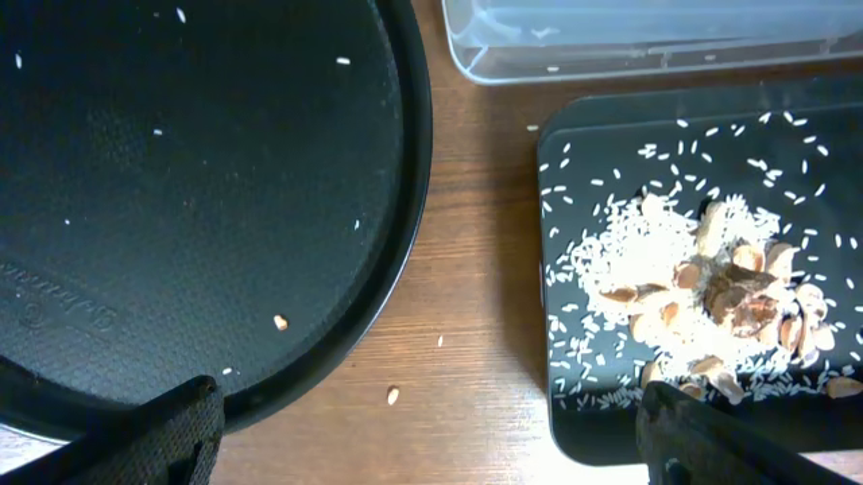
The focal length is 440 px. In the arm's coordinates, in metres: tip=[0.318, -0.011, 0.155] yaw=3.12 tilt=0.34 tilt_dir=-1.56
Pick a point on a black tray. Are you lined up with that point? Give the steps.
Black tray: at (217, 150)
Spot straight below the gripper: (432, 274)
Gap right in the image ≈ -0.124 m
Gap up in the image ≈ 0.071 m
Image right, in the arm's axes = (cos(yaw), sin(yaw)) = (cos(3.12), sin(3.12)) = (-1.000, 0.022)
Image up, in the arm's axes = (-sin(yaw), cos(yaw)) = (-0.022, -1.000)
Move = gap right * image right + gap up * image up = -0.124 * (-1.000, 0.022) + 0.071 * (-0.022, -1.000) = (0.122, -0.074) m
New position = tip + move = (0.318, -0.011) + (0.122, -0.074) = (0.440, -0.085) m
Length of the move = sqrt(0.122^2 + (-0.074)^2) = 0.143 m
Lined up (within 0.02 m)? 0.143 >= 0.02, so no
